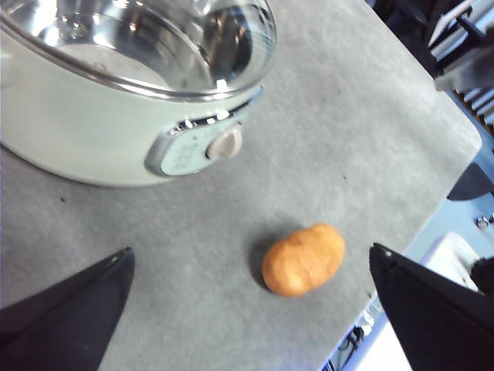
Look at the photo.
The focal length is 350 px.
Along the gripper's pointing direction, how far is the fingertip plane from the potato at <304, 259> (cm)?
17.2 cm
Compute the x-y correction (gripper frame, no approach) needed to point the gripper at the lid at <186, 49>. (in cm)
left by 7.4 cm, up by 7.7 cm
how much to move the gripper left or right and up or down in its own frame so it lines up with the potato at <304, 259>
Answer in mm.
right by 49 mm, down by 110 mm
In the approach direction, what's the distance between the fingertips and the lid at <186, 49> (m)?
0.309 m
